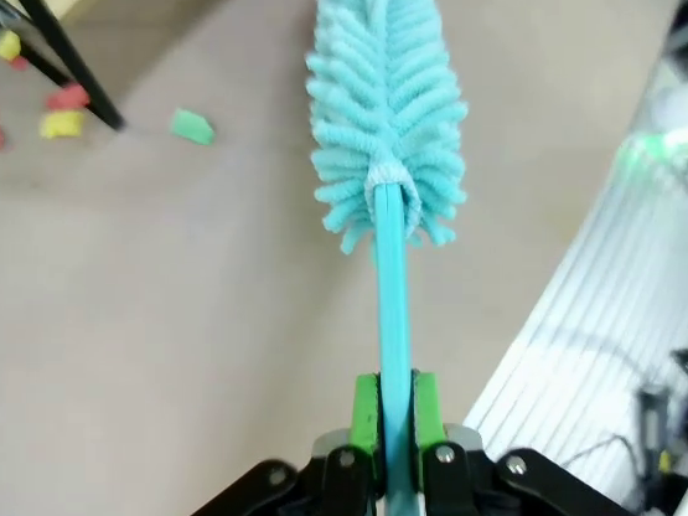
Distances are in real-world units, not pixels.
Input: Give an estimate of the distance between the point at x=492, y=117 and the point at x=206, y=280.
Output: 0.302 meters
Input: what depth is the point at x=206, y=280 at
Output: 0.345 meters
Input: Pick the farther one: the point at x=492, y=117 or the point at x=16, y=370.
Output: The point at x=492, y=117
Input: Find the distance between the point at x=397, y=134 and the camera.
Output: 0.158 meters
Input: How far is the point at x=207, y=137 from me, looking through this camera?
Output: 0.350 meters
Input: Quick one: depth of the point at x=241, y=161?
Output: 0.357 meters
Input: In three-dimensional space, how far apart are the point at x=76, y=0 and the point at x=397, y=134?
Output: 0.391 meters
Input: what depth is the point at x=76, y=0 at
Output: 0.332 meters
